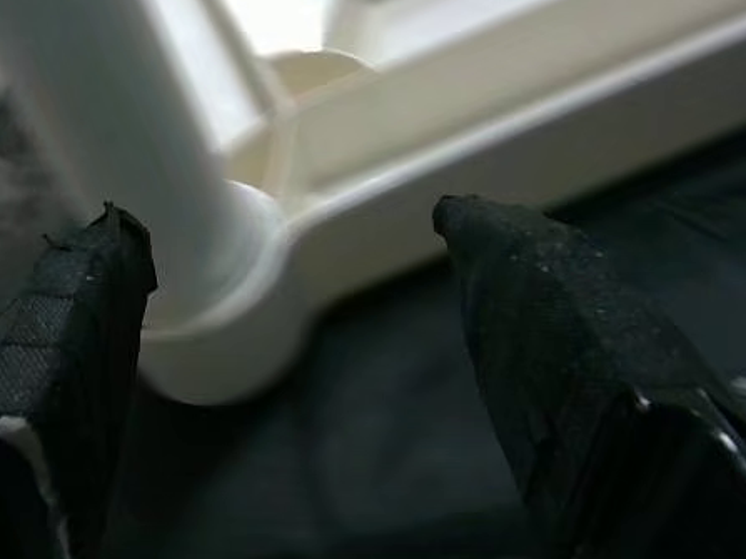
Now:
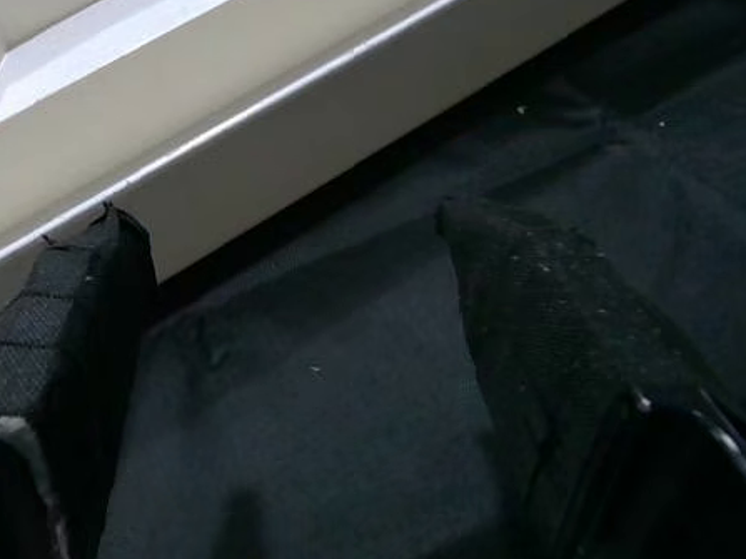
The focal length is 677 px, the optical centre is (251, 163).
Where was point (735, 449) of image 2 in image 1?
on the gripper
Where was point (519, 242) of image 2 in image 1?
on the gripper
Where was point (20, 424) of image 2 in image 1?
on the gripper
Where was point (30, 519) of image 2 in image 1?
on the gripper
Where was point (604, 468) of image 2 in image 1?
on the gripper
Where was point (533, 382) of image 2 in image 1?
on the gripper
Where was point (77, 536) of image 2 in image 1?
on the gripper
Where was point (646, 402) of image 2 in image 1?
on the gripper
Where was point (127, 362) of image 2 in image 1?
on the gripper
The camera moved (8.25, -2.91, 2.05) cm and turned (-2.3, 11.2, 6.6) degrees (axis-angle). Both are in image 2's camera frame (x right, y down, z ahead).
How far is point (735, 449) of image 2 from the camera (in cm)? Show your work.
Match in image 1: it moves with the camera, so can't triangulate
Depth by eye ≈ 5.4 cm
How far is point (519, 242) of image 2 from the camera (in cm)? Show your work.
Match in image 1: it moves with the camera, so can't triangulate
Depth by eye ≈ 8.1 cm
